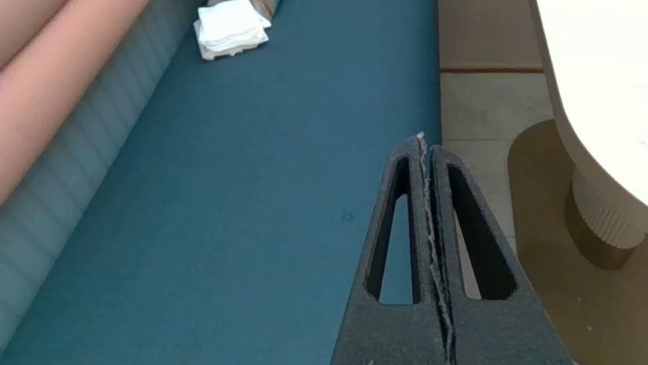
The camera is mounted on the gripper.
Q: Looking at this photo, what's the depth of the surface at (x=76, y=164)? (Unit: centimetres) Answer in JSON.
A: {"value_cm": 73.4}
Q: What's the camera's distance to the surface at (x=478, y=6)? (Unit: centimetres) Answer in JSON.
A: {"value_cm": 140.4}
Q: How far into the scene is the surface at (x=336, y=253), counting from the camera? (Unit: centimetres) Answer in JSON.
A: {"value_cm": 63.3}
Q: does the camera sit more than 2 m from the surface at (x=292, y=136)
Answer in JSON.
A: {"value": false}
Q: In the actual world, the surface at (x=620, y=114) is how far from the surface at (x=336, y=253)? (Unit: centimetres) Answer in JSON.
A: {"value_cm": 38.8}
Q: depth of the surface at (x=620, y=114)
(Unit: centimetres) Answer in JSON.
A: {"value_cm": 32.8}
